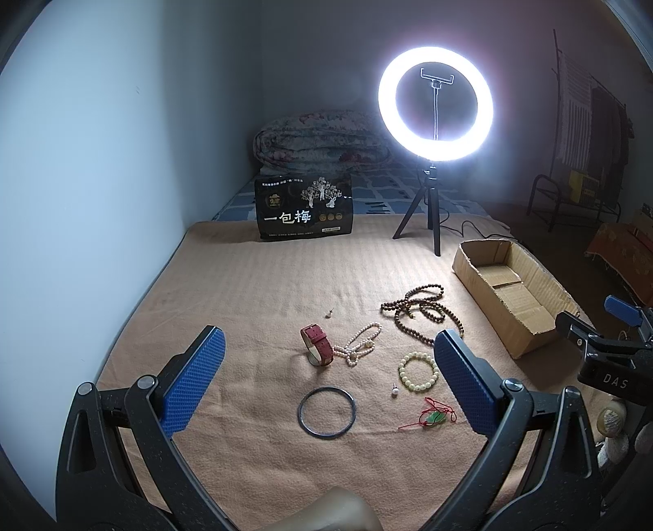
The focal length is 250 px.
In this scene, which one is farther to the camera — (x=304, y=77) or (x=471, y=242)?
(x=304, y=77)

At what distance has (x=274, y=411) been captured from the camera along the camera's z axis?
261mm

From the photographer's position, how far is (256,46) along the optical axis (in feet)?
3.538

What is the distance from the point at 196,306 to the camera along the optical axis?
16.31 inches

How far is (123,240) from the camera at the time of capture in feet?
1.261

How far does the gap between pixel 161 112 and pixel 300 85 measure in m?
1.180

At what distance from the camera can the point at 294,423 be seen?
25.0 centimetres

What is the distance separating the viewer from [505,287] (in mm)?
418

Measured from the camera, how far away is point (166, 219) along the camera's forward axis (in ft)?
1.778

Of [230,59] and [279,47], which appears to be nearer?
[230,59]

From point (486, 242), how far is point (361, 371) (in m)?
0.385

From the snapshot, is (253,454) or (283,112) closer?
(253,454)

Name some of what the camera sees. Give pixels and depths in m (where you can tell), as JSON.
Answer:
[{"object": "pale bead bracelet", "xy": [418, 371]}, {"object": "black snack bag", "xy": [303, 208], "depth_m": 0.592}, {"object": "tripod", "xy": [433, 182], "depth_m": 0.520}, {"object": "red-strapped watch", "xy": [317, 344], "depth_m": 0.296}, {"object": "dark bangle", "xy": [327, 413]}, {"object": "folded quilt", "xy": [323, 140], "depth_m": 1.142}]

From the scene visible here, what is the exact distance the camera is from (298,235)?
61.6 cm

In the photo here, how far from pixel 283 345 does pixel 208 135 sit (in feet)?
2.485

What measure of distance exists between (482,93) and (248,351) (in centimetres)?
66.5

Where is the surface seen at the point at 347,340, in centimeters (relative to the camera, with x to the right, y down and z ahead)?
(3.0, 12.1, 35.6)

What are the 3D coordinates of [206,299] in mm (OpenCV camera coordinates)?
(-228, 77, 431)
